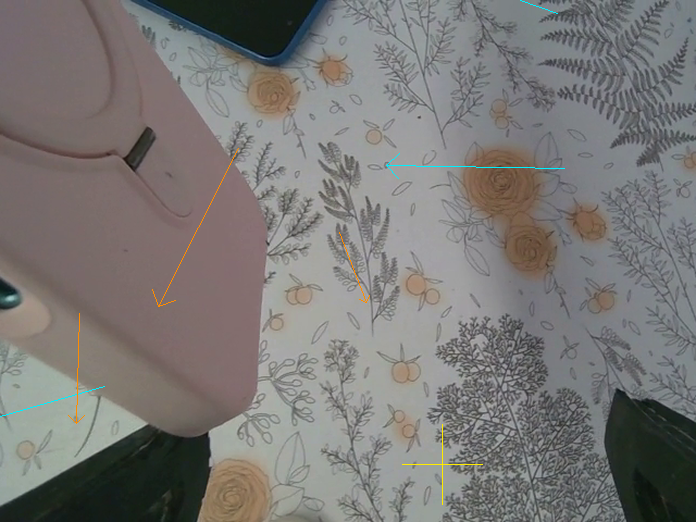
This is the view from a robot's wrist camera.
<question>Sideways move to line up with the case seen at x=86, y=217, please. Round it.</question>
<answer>5cm to the left</answer>
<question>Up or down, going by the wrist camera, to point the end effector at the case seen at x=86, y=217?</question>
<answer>Up</answer>
